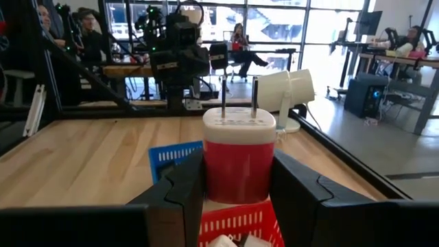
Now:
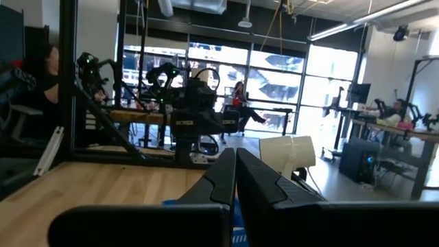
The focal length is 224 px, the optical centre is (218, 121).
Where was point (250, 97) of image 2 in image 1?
[250, 39]
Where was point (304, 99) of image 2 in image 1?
[309, 36]
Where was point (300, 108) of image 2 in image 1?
[305, 46]
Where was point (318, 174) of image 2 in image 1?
[321, 113]
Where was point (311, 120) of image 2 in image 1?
[317, 59]
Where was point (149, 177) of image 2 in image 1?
[141, 127]
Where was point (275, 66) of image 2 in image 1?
[276, 3]
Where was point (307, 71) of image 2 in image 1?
[312, 4]
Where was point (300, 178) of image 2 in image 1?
[299, 115]
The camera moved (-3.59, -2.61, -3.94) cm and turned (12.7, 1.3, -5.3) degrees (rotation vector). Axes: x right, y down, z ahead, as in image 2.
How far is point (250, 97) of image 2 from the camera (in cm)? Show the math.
Match in image 1: (250, 39)
Lens distortion: small
With the camera's turn undone = (250, 39) rotated by (-12.7, -1.3, 5.3) degrees = (248, 95)
Disparity in x = 248 - 250 = -2 px, too small to triangulate
Depth ≈ 453.3 cm
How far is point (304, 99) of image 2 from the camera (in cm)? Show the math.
Match in image 1: (309, 36)
Lens distortion: small
With the camera's turn undone = (309, 36) rotated by (-12.7, -1.3, 5.3) degrees = (303, 97)
Disparity in y = 97 - 99 = -2 px, too small to triangulate
Depth ≈ 456.9 cm
